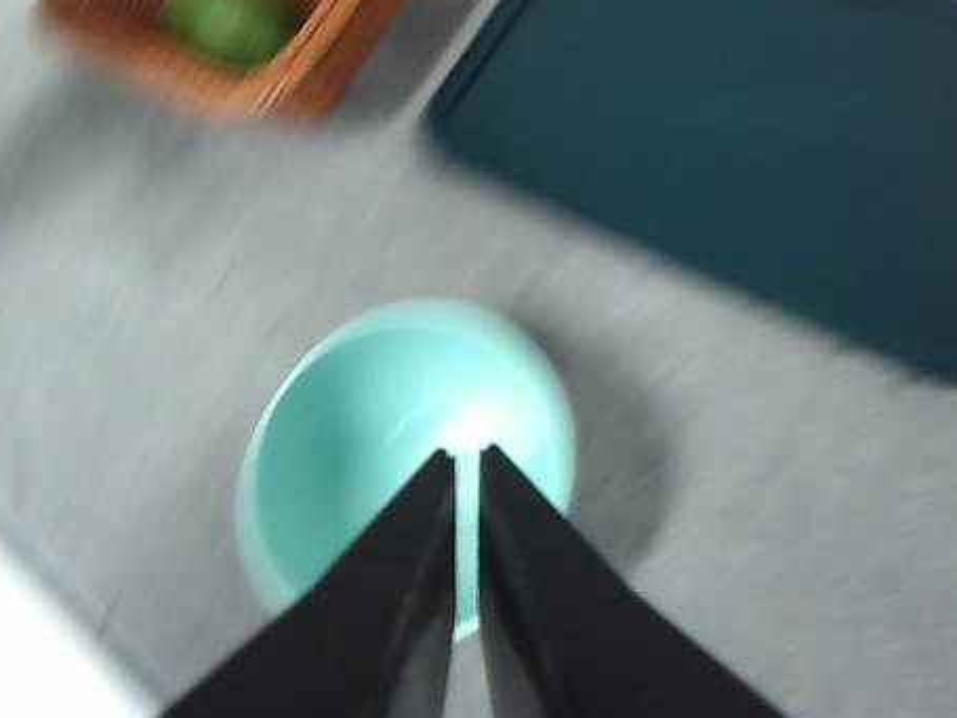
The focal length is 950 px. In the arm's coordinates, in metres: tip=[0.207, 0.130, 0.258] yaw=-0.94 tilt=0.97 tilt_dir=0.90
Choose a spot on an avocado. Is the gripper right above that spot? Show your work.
Avocado: at (230, 9)
Going straight down, the gripper lands at: (720, 698)
Gap right in the image: about -0.192 m
Gap up in the image: about 0.311 m
Image right, in the arm's axes = (cos(yaw), sin(yaw)) = (cos(-0.94), sin(-0.94)) = (0.590, -0.808)
Image up, in the arm's axes = (-sin(yaw), cos(yaw)) = (0.808, 0.590)
Move = gap right * image right + gap up * image up = -0.192 * (0.590, -0.808) + 0.311 * (0.808, 0.590) = (0.138, 0.339) m
Goal = tip + move = (0.207, 0.130) + (0.138, 0.339) = (0.345, 0.469) m
Length of the move = sqrt(0.138^2 + 0.339^2) = 0.366 m
Lined up (within 0.02 m)? 0.366 >= 0.02, so no
